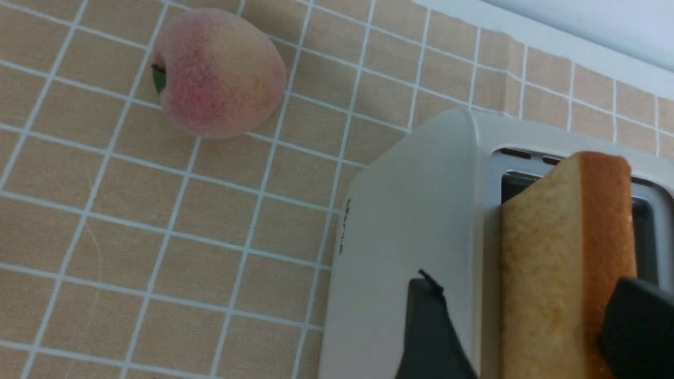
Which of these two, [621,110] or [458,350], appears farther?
[621,110]

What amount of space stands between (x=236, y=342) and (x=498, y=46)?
314 millimetres

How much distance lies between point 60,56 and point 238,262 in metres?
0.168

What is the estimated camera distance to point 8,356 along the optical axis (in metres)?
0.250

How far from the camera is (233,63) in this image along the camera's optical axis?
0.250m

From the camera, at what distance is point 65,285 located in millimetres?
264

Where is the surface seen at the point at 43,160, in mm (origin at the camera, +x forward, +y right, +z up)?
(276, -171, 20)

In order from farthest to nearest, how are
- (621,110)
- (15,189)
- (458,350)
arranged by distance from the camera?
(621,110) → (15,189) → (458,350)

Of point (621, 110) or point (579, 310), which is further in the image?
point (621, 110)

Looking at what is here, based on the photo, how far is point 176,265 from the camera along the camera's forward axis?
28.3 cm

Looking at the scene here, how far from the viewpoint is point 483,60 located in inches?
15.54

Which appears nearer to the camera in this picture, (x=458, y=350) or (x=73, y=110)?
(x=458, y=350)

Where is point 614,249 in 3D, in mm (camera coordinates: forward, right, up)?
(125, 72, -14)

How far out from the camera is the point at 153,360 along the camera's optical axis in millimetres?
267

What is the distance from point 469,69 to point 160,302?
28.8cm

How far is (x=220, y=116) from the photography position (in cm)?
25.9

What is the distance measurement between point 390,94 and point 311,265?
144 millimetres

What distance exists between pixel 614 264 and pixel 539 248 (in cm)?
2.2

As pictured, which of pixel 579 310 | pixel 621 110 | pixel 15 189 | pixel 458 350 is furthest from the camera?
pixel 621 110

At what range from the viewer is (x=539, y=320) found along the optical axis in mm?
136

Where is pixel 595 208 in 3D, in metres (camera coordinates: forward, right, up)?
(0.129, 0.069, -0.003)

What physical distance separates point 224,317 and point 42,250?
106 millimetres

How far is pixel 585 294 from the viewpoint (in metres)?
0.122
